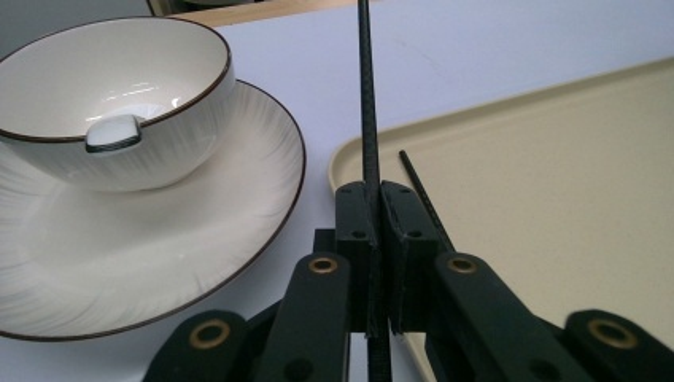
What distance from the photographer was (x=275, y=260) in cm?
18.4

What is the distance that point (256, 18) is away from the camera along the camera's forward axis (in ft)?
1.26

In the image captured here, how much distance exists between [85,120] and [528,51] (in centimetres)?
36.9

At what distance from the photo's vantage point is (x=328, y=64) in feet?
1.01

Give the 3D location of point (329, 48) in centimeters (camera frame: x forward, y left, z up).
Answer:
(32.4, 0.5, 13.4)

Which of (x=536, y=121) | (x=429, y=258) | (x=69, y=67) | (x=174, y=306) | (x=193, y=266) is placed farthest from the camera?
(x=536, y=121)

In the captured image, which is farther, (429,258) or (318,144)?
(318,144)

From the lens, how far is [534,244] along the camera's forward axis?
19.1 centimetres

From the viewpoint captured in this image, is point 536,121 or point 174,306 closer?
point 174,306

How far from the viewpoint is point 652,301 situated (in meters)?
0.17

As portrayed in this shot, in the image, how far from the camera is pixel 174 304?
15.2cm

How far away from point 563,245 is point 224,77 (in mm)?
203

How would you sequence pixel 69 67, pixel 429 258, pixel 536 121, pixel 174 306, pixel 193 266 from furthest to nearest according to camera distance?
pixel 536 121, pixel 69 67, pixel 193 266, pixel 174 306, pixel 429 258

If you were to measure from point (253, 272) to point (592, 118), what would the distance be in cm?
27.3

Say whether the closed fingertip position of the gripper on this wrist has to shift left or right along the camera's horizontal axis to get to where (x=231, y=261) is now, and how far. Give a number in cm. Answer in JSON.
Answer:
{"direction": "left", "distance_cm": 6.3}

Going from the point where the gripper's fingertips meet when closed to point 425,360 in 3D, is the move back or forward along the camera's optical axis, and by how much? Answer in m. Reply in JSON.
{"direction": "forward", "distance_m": 0.037}

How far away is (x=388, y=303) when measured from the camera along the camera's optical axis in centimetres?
8.5

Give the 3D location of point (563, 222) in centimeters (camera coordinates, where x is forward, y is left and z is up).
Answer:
(20.1, -13.4, -1.9)

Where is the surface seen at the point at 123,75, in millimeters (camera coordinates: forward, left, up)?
(211, 131, 71)

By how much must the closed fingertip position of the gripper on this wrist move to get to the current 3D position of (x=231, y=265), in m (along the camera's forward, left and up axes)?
(0.058, 0.062, -0.030)

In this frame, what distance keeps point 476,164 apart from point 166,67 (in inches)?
8.27

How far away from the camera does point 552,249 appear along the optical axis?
0.19 metres

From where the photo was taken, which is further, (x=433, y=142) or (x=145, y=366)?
(x=433, y=142)

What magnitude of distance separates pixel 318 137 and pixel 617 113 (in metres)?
0.23

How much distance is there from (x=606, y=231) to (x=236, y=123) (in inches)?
9.31

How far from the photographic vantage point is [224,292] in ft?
0.56

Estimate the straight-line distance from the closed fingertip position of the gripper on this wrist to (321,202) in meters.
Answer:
0.10
